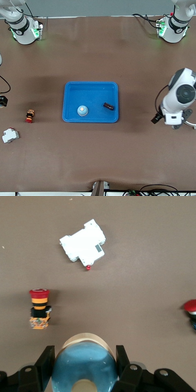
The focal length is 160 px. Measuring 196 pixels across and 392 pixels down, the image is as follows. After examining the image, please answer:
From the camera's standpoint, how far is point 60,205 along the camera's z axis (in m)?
0.313

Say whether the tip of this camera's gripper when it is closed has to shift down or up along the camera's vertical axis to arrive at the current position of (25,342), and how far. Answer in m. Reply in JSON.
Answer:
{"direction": "down", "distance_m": 0.046}

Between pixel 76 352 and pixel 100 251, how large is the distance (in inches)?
8.15

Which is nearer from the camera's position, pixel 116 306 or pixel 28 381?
pixel 28 381

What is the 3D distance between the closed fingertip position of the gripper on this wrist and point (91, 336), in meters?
0.021

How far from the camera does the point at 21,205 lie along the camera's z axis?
30.9cm

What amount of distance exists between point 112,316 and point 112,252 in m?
0.134

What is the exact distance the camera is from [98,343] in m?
0.146

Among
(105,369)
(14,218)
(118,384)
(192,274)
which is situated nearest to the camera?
(118,384)

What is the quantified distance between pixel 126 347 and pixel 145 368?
0.217 feet

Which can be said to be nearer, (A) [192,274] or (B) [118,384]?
(B) [118,384]

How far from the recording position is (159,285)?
339 millimetres

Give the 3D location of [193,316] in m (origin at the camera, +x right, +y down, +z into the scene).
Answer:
(0.199, 0.047, 0.330)

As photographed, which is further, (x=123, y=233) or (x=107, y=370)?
(x=123, y=233)

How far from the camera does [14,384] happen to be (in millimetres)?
102

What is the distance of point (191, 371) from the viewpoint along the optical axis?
365 millimetres

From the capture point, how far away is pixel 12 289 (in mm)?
325

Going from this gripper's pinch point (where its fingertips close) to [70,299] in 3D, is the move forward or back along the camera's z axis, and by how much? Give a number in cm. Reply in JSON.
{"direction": "forward", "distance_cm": 17.0}

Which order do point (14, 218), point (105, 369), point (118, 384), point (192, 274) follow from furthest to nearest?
1. point (192, 274)
2. point (14, 218)
3. point (105, 369)
4. point (118, 384)

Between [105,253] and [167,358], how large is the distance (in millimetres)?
273

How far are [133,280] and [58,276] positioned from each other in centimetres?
15.8

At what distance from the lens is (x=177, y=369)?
362 millimetres

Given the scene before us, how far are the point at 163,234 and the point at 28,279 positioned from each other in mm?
296

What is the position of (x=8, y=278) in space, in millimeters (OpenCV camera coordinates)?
(-185, -32, 322)

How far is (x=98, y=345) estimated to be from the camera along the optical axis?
0.141 m

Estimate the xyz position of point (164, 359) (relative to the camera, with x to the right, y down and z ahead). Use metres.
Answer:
(0.152, 0.150, 0.358)

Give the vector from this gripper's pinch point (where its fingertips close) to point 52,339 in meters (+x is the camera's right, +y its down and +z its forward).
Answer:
(-0.085, 0.039, 0.177)
